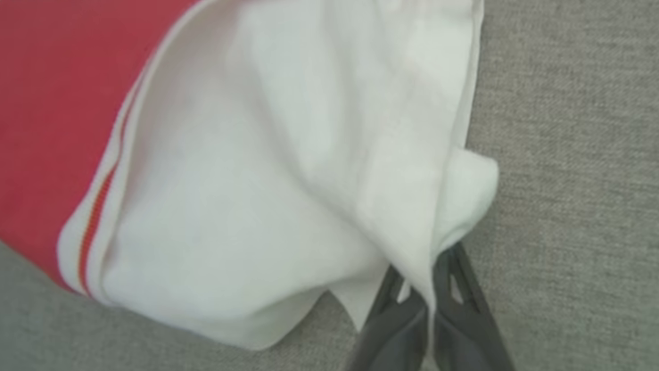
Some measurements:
**Distance from the surface at (638, 327) to the surface at (428, 316) (inches)? Tell me briefly.**
The distance separating the surface at (428, 316) and the surface at (638, 327) is roughly 2.2 inches.

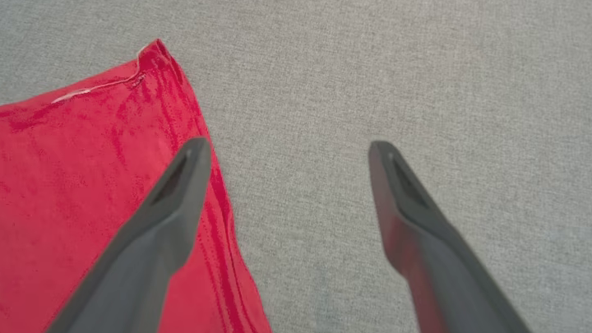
**Distance from the surface at (161, 151) to the surface at (212, 220) (inches)? Tell me briefly.**
The distance separating the surface at (212, 220) and the surface at (161, 151) is roughly 2.3 inches.

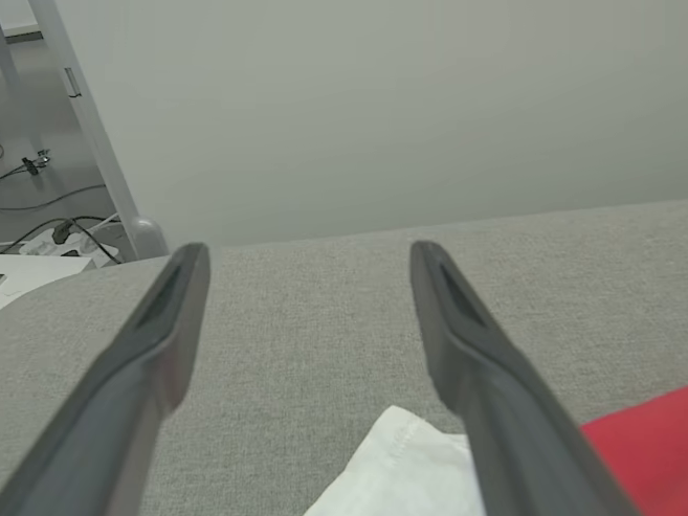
**Distance from the surface at (567, 501) to the surface at (576, 111) (inches)? Tell me briefly.**
The distance separating the surface at (576, 111) and the surface at (567, 501) is roughly 23.1 inches.

